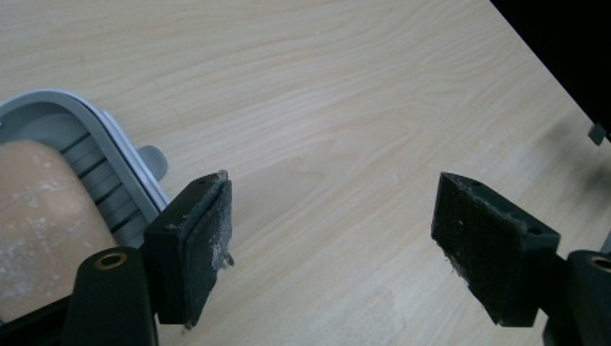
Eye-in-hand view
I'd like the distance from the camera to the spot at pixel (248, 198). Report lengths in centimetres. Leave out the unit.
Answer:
22.7
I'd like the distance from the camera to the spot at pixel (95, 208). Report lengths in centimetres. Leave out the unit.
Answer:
14.0
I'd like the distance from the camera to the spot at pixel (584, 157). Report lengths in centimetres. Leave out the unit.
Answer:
42.1
